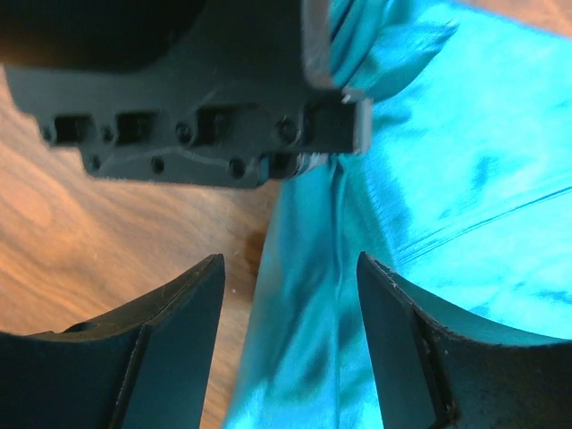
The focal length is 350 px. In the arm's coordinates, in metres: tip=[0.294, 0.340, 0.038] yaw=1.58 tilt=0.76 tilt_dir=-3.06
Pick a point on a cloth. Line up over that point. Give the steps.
Cloth: at (458, 198)
Where the gripper would land: (293, 252)
Gap right in the image ≈ 0.076 m
Gap up in the image ≈ 0.026 m
Image right, in the arm's axes = (cos(yaw), sin(yaw)) = (cos(1.58), sin(1.58)) = (-0.009, 1.000)
Image up, in the arm's axes = (-sin(yaw), cos(yaw)) = (-1.000, -0.009)
Move = gap right × image right + gap up × image up = 0.076 × (-0.009, 1.000) + 0.026 × (-1.000, -0.009) = (-0.027, 0.076) m
New position = tip + move = (0.294, 0.340) + (-0.027, 0.076) = (0.267, 0.416) m
Distance to move = √((-0.027)² + 0.076²) = 0.081 m
Lined up before moving (within 0.02 m)? 0.081 ≥ 0.02, so no
